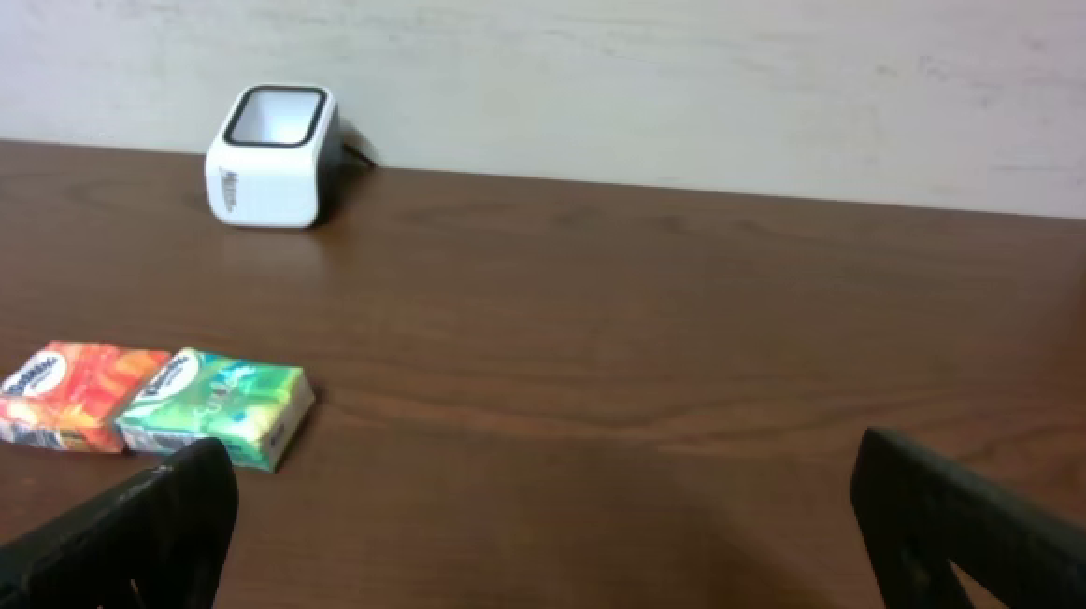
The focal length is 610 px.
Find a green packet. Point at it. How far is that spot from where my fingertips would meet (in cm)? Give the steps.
Where the fingertips would meet: pixel (531, 492), depth ~ 9.5 cm
Green packet: pixel (232, 400), depth ~ 28.6 cm
Ahead = object depth - fingertip depth = 28.6 - 9.5 = 19.1 cm
Right of the fingertips ~ -14.2 cm
Down from the fingertips ~ 2.7 cm
Distance = sqrt(ahead**2 + right**2 + down**2) = sqrt(19.1**2 + (-14.2)**2 + 2.7**2) = 24.0 cm
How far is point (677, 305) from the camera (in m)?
0.42
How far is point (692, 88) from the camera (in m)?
0.54
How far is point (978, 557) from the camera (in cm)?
7.0
